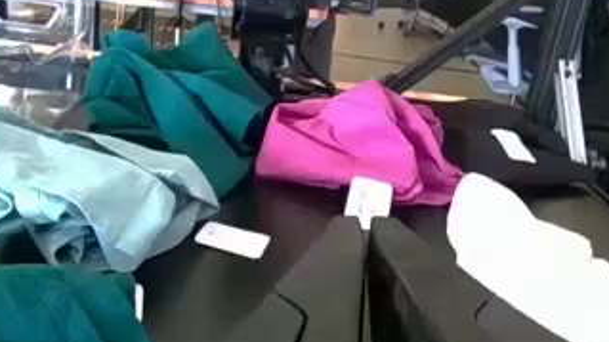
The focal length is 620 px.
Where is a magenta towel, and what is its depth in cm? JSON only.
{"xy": [354, 134], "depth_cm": 57.8}
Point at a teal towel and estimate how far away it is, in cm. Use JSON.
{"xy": [176, 98], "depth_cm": 55.2}
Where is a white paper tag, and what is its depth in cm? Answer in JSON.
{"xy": [222, 237], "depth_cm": 45.5}
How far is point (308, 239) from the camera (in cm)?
46.8
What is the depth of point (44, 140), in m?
0.385
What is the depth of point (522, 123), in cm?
73.3
